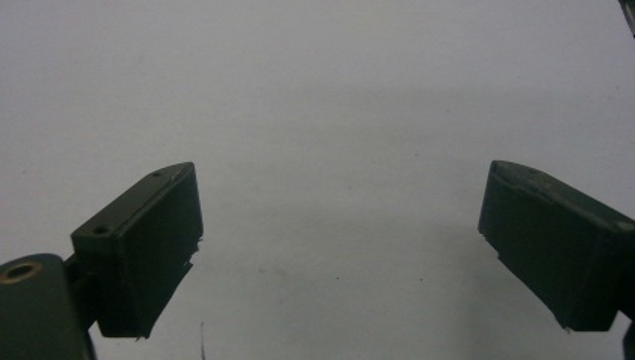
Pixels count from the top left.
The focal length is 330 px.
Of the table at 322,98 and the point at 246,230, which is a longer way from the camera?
the table at 322,98
